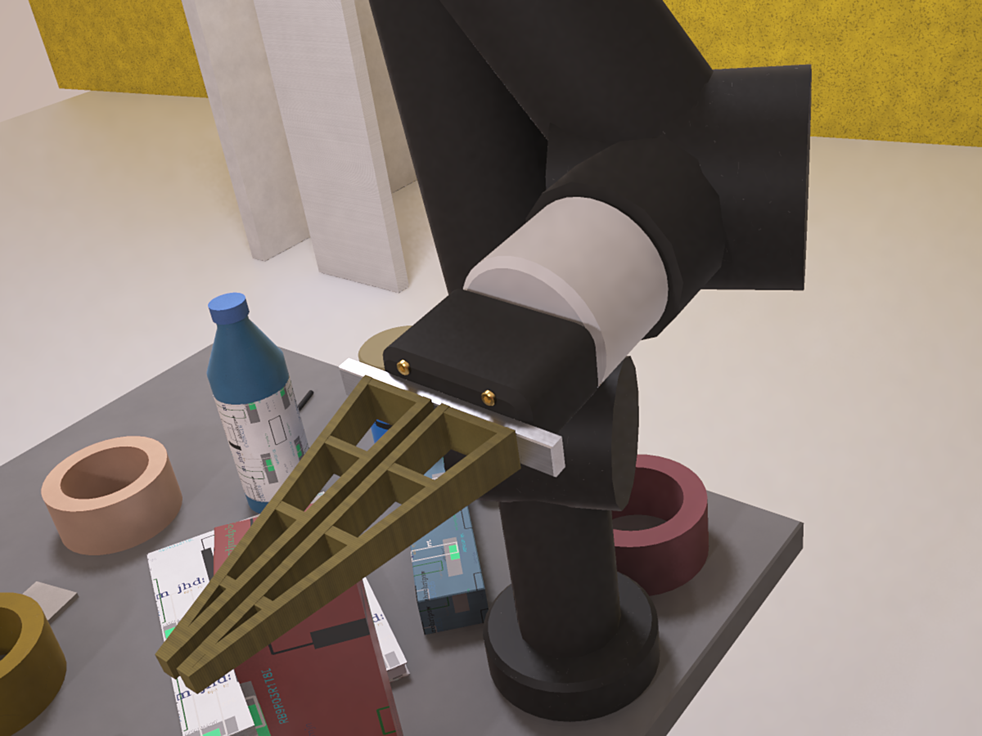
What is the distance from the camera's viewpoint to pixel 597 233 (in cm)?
34.9

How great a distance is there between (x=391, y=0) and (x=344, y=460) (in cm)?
19.8

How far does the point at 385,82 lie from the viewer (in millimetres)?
3220

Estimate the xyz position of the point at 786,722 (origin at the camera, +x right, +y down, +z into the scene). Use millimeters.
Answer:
(405, 487, 1398)

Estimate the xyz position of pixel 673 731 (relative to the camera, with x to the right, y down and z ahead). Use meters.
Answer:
(0.253, 0.503, 1.409)

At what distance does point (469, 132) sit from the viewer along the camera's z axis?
435 millimetres

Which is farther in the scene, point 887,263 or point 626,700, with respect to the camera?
point 887,263

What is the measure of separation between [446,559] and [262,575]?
0.48 m

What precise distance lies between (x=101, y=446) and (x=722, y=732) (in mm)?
926

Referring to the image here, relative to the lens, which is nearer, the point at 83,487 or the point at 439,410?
the point at 439,410

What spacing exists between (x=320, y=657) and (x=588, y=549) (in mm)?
177

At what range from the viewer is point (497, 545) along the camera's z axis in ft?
2.66

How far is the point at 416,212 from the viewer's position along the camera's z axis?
10.478 ft

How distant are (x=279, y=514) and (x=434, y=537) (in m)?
0.49

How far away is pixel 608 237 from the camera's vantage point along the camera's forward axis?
0.35 m

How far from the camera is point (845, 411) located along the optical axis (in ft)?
6.54

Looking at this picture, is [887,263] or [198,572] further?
[887,263]

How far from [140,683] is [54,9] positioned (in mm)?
5137

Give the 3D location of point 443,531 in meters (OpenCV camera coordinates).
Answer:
(-0.037, 0.126, 0.782)

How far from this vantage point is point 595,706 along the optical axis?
64.4 cm

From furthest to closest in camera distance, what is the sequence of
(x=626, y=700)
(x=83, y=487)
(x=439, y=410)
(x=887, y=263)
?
1. (x=887, y=263)
2. (x=83, y=487)
3. (x=626, y=700)
4. (x=439, y=410)

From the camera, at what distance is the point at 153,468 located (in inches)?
34.76

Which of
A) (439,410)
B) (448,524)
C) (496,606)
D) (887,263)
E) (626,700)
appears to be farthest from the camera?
(887,263)
